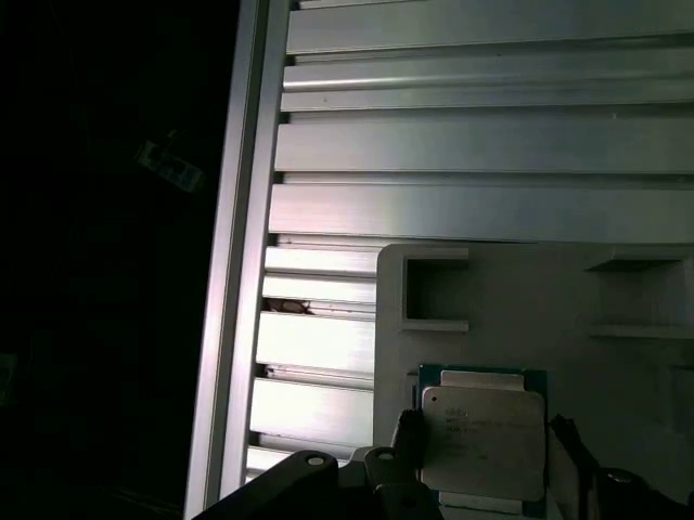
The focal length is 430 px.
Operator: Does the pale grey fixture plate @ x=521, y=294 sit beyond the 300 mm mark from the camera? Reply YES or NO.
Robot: NO.
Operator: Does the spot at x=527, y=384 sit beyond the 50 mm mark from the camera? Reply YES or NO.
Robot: YES.
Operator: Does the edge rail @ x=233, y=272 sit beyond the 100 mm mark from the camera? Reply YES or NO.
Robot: YES.
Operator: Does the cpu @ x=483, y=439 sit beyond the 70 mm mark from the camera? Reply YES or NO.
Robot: YES.
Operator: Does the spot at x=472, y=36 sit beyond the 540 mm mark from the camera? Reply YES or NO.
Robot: NO.
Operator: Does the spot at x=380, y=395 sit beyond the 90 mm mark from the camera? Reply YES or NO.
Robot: YES.
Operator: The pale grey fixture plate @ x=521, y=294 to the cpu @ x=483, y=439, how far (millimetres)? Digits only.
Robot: 109
